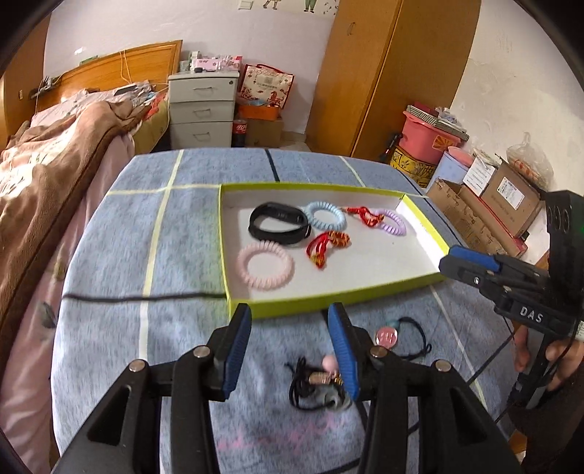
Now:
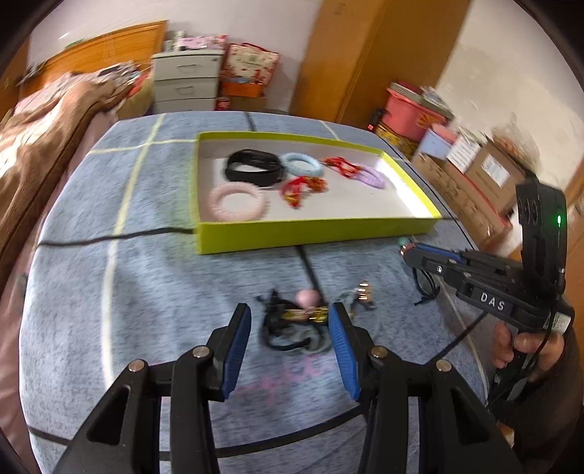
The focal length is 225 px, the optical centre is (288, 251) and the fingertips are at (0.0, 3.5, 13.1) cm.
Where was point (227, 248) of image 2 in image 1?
[257, 315]
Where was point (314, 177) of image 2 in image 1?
[337, 231]
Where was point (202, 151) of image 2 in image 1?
[225, 202]
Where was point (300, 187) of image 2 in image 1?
[325, 245]
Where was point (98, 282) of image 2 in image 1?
[133, 345]
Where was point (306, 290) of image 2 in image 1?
[330, 354]
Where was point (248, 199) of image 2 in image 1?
[274, 262]
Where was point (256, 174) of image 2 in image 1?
[281, 234]
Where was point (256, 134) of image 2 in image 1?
[279, 185]
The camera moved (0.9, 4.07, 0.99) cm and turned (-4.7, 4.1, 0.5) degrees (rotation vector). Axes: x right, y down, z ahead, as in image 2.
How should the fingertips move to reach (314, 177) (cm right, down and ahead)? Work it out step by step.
Same point in image 1: (337, 231)
Lens distortion: too large to triangulate
Depth by eye ~ 24.8 cm
Right of the camera ~ 2.9 cm
Down from the camera ~ -8.5 cm
From the fingertips = (right, down, depth) - fingertips = (2.9, -8.5, 24.8) - (0.0, 3.5, 13.1) = (2.9, -12.0, 11.7) cm
Between the fingers? no
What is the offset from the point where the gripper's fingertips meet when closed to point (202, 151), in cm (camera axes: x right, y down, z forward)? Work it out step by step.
Same point in image 1: (225, 202)
Lens distortion: too large to triangulate
Depth by eye ~ 23.1 cm
Right of the camera ~ -10.2 cm
Down from the camera ~ -11.7 cm
From the fingertips = (right, down, depth) - fingertips = (-10.2, -11.7, 23.1) - (0.0, 3.5, 13.1) = (-10.2, -15.2, 10.0) cm
Between the fingers? no
